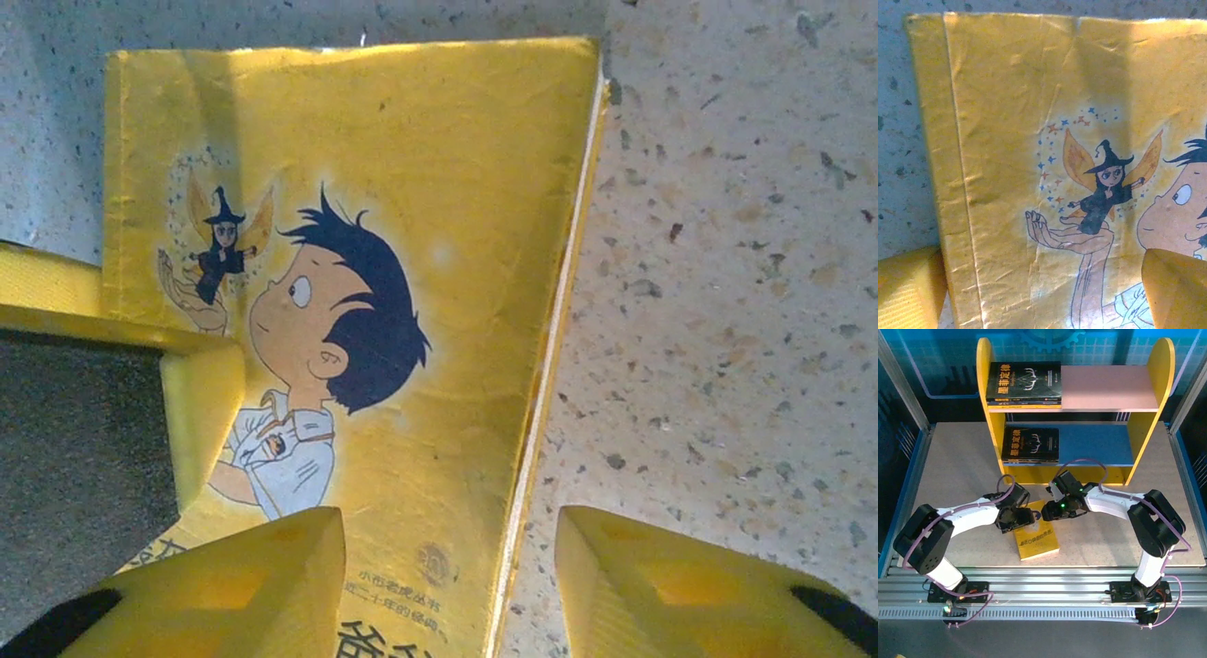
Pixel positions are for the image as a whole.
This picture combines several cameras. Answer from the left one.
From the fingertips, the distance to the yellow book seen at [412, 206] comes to 6.5 cm.
